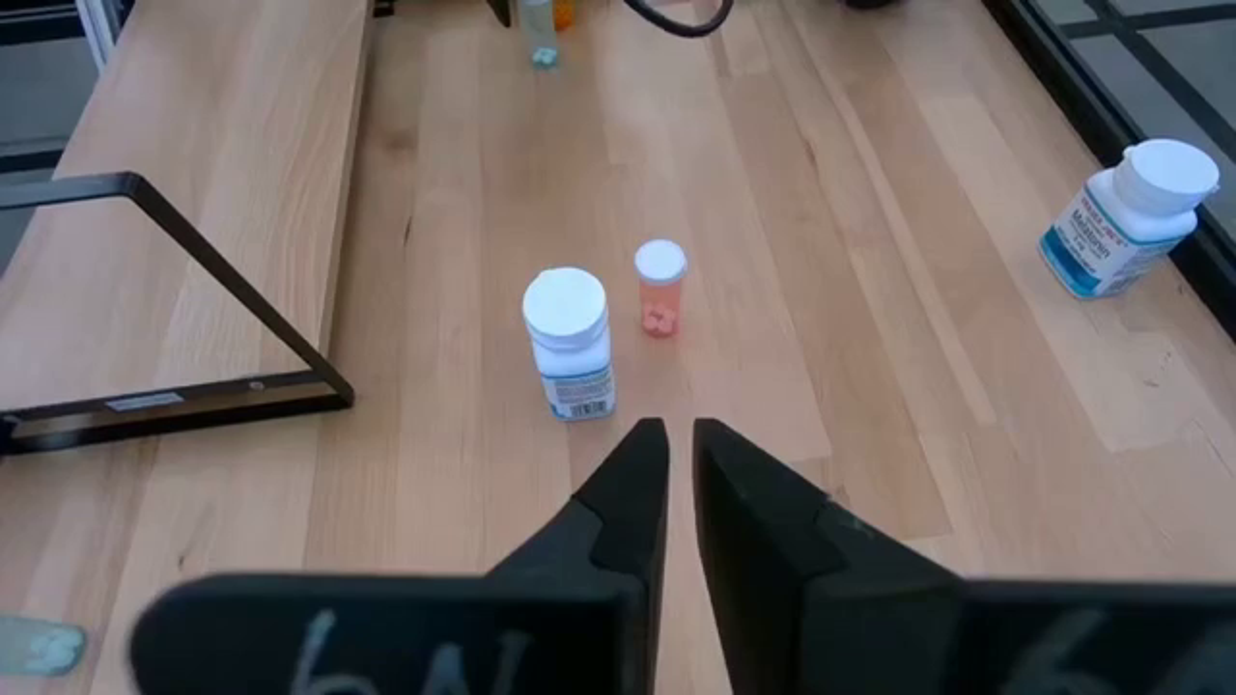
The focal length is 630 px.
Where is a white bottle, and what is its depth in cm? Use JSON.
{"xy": [1130, 215], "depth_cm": 32.9}
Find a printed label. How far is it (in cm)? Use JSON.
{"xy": [582, 394], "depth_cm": 32.1}
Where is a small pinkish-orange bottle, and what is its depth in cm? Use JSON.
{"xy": [659, 257], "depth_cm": 32.9}
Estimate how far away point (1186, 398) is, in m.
0.339
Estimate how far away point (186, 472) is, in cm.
34.8
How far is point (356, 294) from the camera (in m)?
0.405
